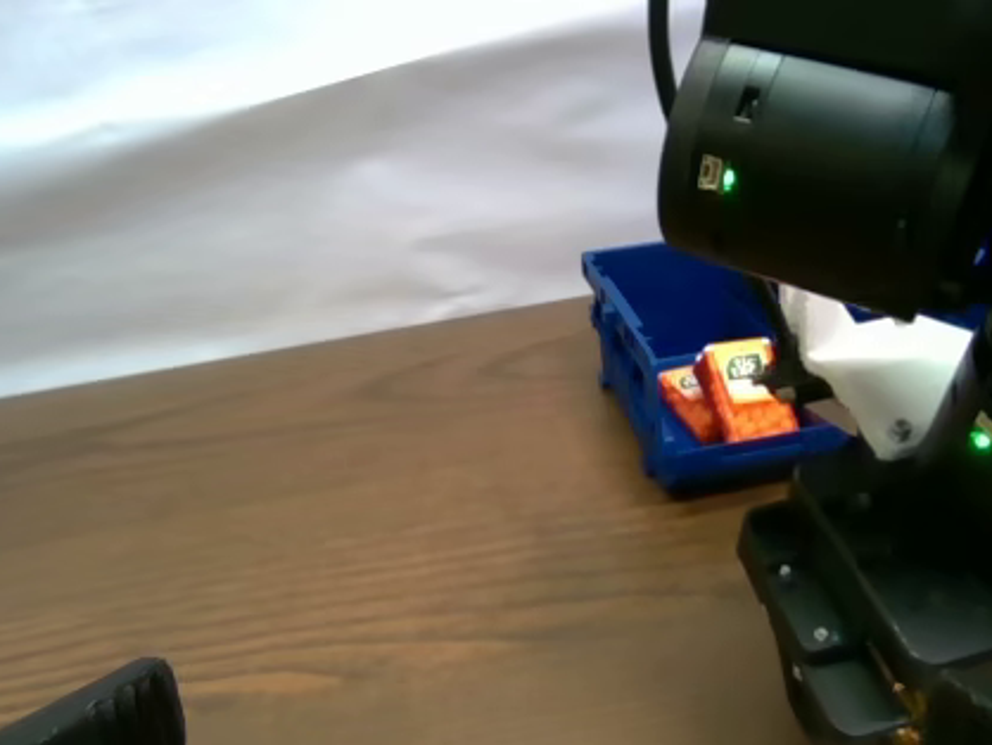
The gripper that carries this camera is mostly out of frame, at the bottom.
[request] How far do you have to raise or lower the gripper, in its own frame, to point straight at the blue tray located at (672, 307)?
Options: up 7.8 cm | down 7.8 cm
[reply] down 7.8 cm
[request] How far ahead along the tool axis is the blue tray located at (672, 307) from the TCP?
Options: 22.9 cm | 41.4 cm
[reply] 41.4 cm
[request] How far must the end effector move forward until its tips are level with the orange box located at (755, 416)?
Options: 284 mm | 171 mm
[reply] 284 mm
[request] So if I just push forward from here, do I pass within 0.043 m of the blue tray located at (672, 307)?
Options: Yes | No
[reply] No
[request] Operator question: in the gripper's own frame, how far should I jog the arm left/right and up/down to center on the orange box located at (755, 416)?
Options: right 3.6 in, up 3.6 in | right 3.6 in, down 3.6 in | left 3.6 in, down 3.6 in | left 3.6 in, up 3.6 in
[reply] right 3.6 in, down 3.6 in
